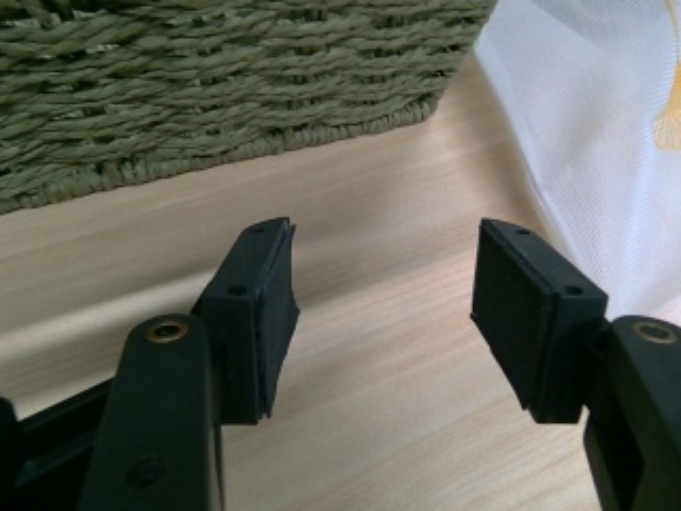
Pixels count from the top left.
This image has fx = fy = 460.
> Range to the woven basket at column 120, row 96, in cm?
11.3 centimeters.
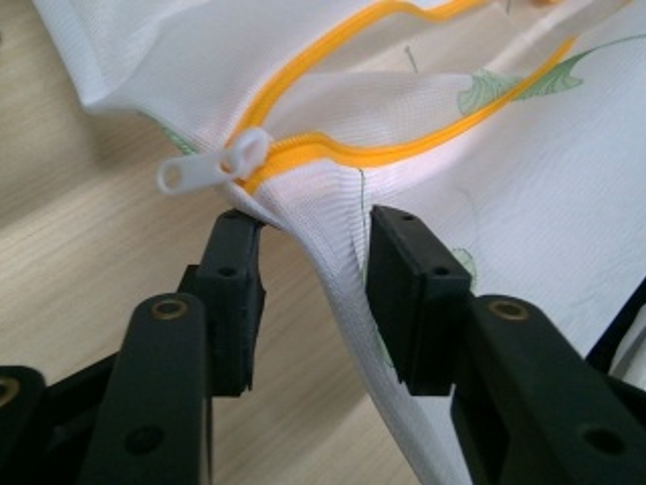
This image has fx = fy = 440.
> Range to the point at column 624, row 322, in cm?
29.0 centimeters.
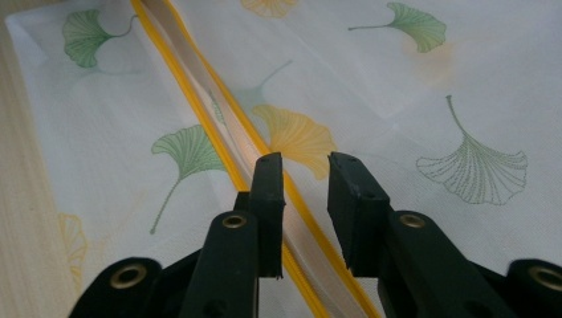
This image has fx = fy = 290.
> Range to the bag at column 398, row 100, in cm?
16.3 centimeters.
